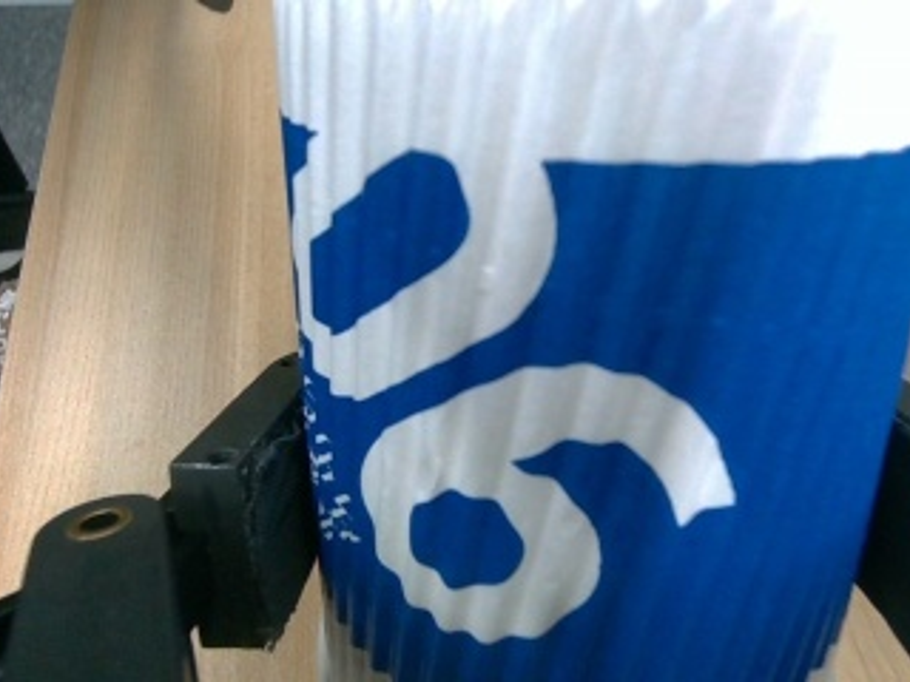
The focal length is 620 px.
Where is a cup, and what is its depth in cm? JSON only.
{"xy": [595, 353], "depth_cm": 5.0}
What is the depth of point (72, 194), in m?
0.187
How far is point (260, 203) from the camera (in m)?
0.192
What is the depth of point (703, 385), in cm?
4.9
